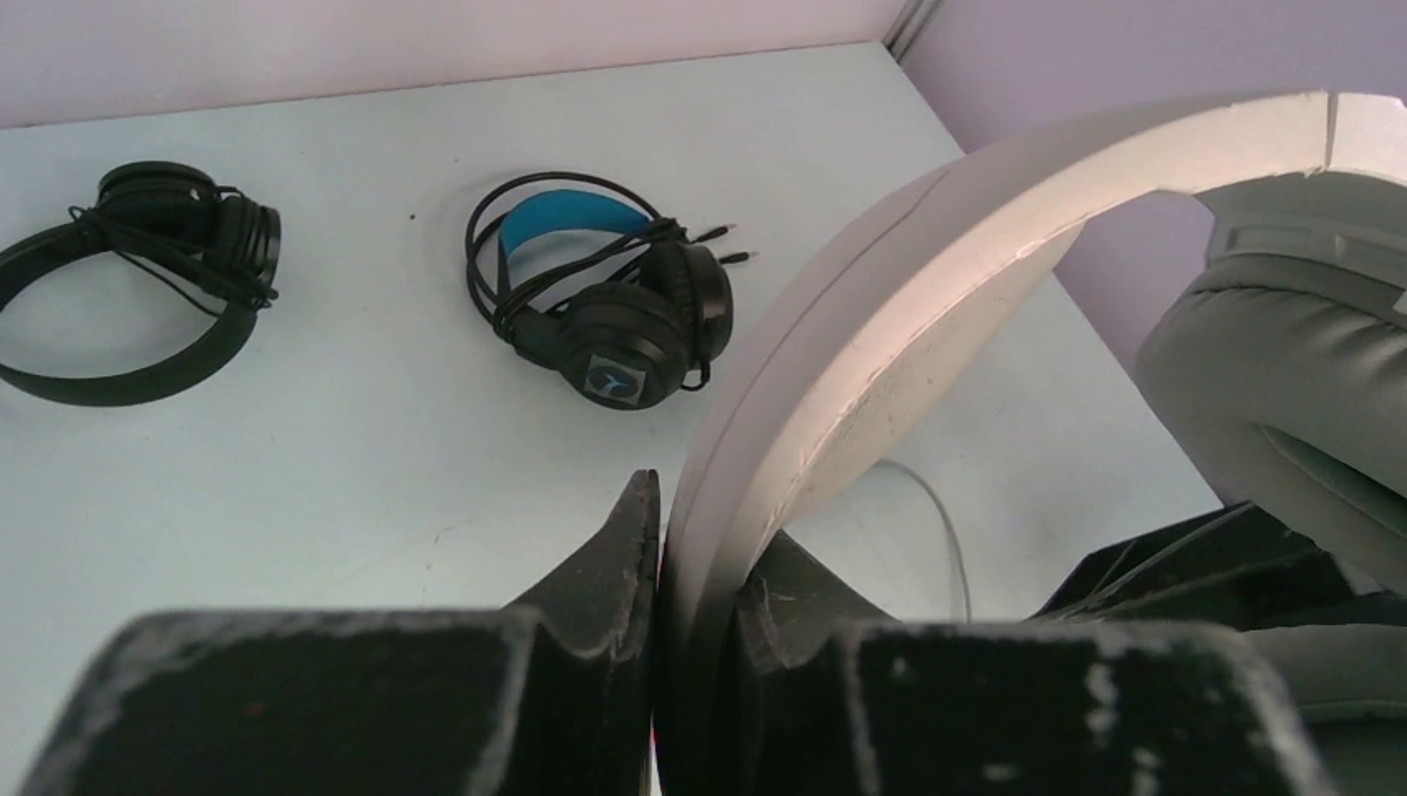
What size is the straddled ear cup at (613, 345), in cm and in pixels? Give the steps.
Actual size ≈ 9.0 cm
Endpoints: (562, 343), (690, 348)
Size in the image = sqrt((690 - 562)^2 + (348 - 343)^2) = 128 px
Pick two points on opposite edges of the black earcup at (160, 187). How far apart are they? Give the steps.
Actual size ≈ 4.7 cm
Endpoints: (147, 232), (169, 162)
Size in the image = sqrt((169 - 147)^2 + (232 - 162)^2) = 73 px
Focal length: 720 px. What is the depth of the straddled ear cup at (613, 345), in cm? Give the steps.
Depth = focal length * actual size / size in the image = 720 * 9.0 / 128 = 50.6 cm
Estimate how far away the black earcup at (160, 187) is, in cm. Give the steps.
Depth = focal length * actual size / size in the image = 720 * 4.7 / 73 = 46.4 cm
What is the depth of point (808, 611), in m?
0.078
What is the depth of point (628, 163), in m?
0.684
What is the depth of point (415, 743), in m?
0.031
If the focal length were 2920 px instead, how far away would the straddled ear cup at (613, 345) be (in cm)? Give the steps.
Depth = focal length * actual size / size in the image = 2920 * 9.0 / 128 = 205.3 cm
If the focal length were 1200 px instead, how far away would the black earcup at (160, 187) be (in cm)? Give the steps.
Depth = focal length * actual size / size in the image = 1200 * 4.7 / 73 = 77.3 cm
